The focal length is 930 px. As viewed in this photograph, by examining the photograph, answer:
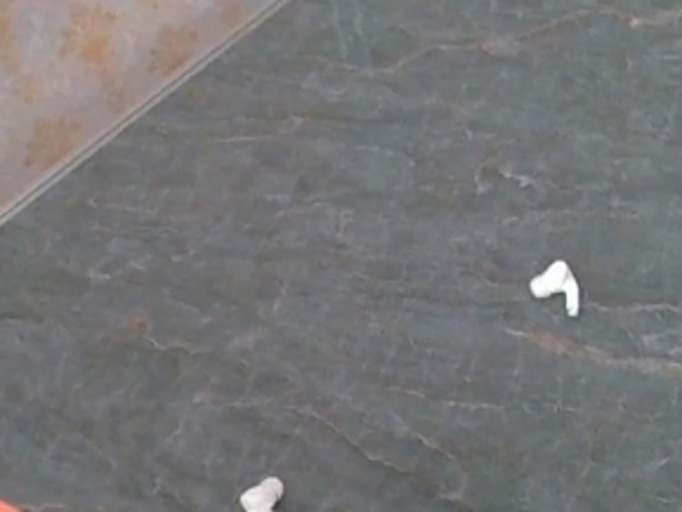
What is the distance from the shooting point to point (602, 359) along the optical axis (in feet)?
1.56

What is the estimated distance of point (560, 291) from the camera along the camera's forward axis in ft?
1.66

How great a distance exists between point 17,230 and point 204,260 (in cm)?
16.2

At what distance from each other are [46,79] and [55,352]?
0.29m

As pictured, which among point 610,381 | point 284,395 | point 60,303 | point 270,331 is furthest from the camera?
point 60,303

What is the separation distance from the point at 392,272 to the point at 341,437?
0.12 meters

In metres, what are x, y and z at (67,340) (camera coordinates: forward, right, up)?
(0.559, -0.171, -0.053)

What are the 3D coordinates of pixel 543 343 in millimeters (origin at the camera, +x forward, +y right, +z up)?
(488, 102, -46)

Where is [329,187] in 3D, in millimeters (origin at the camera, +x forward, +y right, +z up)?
(611, -9, 43)

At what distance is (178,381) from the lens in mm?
517

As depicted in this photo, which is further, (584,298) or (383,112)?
(383,112)

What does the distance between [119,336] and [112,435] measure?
0.248ft

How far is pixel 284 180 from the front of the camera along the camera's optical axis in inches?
24.69

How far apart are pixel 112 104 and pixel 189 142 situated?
0.17m

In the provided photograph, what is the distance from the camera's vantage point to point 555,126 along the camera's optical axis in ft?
2.00

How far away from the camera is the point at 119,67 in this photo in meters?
0.80

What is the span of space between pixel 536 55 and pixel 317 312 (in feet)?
0.84

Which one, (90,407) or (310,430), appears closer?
(310,430)

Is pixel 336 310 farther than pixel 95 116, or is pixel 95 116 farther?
pixel 95 116

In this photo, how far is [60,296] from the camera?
0.59 metres

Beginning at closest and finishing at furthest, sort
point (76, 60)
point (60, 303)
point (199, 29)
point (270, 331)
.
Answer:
point (270, 331) → point (60, 303) → point (76, 60) → point (199, 29)

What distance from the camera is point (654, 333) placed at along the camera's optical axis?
48.0cm

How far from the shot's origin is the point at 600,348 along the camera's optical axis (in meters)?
0.48
